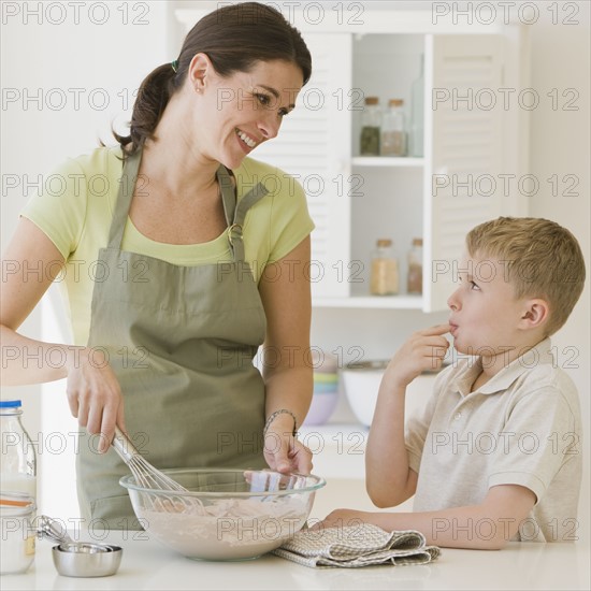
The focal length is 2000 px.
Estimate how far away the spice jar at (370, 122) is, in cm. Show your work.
Edge pixels: (371, 96), (369, 156)
Real span ≈ 12.0 cm
Span in the image = √((371 - 369)² + (156 - 96)²) = 60 px
Distance = focal length · real span / span in the image = 2000 · 12.0 / 60 = 400.0 cm
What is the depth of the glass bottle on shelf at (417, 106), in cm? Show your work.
Edge pixels: (419, 56), (419, 158)
Real span ≈ 20.1 cm
Span in the image = 158 - 56 = 102 px
Distance = focal length · real span / span in the image = 2000 · 20.1 / 102 = 394.1 cm
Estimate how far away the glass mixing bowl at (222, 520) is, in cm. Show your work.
Edge pixels: (120, 483), (325, 483)
Real span ≈ 24.3 cm
Span in the image = 325 - 120 = 205 px
Distance = focal length · real span / span in the image = 2000 · 24.3 / 205 = 237.1 cm
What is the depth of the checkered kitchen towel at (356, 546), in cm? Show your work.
Edge pixels: (275, 554), (438, 548)
Real span ≈ 19.6 cm
Span in the image = √((438 - 275)² + (554 - 548)²) = 163 px
Distance = focal length · real span / span in the image = 2000 · 19.6 / 163 = 240.5 cm
